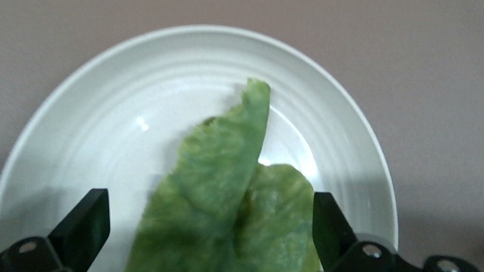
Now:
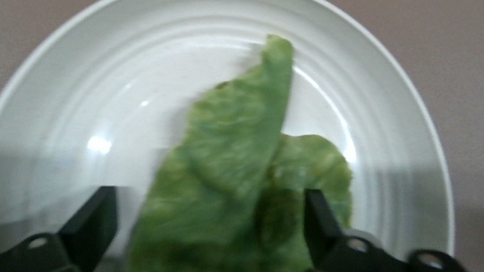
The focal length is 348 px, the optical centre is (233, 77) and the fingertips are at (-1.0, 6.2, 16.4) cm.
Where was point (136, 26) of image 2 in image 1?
[135, 70]
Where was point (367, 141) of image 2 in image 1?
[330, 167]
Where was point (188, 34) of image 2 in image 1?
[179, 75]
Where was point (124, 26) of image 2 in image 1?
[126, 70]
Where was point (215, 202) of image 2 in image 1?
[200, 221]
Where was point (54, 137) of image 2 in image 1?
[66, 161]
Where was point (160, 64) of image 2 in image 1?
[156, 102]
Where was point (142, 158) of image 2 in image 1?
[139, 183]
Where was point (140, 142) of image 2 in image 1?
[137, 169]
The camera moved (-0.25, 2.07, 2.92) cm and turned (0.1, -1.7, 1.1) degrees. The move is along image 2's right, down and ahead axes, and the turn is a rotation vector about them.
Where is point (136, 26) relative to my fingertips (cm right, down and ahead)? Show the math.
Match in image 1: (135, 70)
Lens distortion: small
Corrected for the turn = (135, 70) rotated by (-0.1, 1.7, -1.1) degrees = (146, 72)
Disparity in y = 72 − 26 = 46 px
Pixels from centre = 72 − 77 = -5 px
Depth = (focal length × move down − pixels from centre × move ahead) / disparity = (348 × 2.07 − (-5) × 2.92) / 46 = (720.36 − (-14.6)) / 46 = 734.96 / 46 = 16.0 cm
Right of the camera = (x − centre x) × depth / focal length = (136 − 233) × 16.0 / 348 = -4.5 cm
Down from the camera = (y − centre y) × depth / focal length = (26 − 77) × 16.0 / 348 = -2.3 cm
Offset = (right, down, depth) − fingertips = (-4.5, -2.3, 16.0) − (-1.0, 6.2, 16.4) = (-3.5, -8.5, -0.4) cm
Would closing now pinch that exact spot? no
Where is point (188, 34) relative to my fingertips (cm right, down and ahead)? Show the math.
Match in image 1: (179, 75)
Lens distortion: small
Corrected for the turn = (179, 75) rotated by (-0.1, 1.7, -1.1) degrees = (190, 77)
Disparity in y = 77 − 34 = 43 px
Pixels from centre = 77 − 77 = 0 px
Depth = (focal length × move down − pixels from centre × move ahead) / disparity = (348 × 2.07 − 0 × 2.92) / 43 = (720.36 − 0) / 43 = 720.36 / 43 = 16.8 cm
Right of the camera = (x − centre x) × depth / focal length = (188 − 233) × 16.8 / 348 = -2.2 cm
Down from the camera = (y − centre y) × depth / focal length = (34 − 77) × 16.8 / 348 = -2.1 cm
Offset = (right, down, depth) − fingertips = (-2.2, -2.1, 16.8) − (-1.0, 6.2, 16.4) = (-1.2, -8.3, 0.4) cm
Would closing now pinch that exact spot? no
